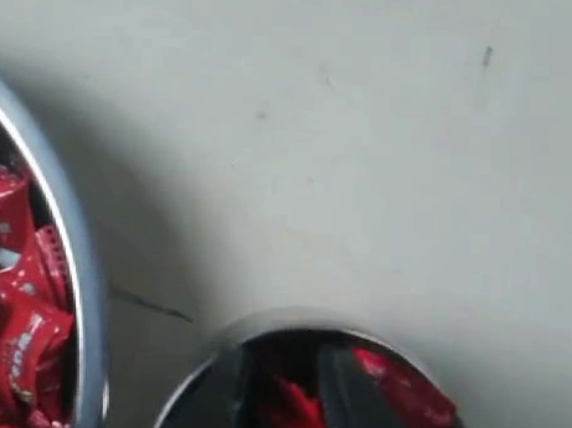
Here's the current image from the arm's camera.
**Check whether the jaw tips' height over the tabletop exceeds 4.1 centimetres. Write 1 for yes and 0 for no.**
1

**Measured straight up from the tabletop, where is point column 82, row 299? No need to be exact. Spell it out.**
four centimetres

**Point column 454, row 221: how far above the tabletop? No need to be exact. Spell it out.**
zero centimetres

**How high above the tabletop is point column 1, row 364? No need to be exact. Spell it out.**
two centimetres

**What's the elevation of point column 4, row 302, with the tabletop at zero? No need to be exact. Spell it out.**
two centimetres

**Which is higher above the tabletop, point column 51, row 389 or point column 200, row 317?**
point column 51, row 389

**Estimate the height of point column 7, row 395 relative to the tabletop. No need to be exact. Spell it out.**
two centimetres

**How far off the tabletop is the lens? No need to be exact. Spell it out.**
twenty centimetres

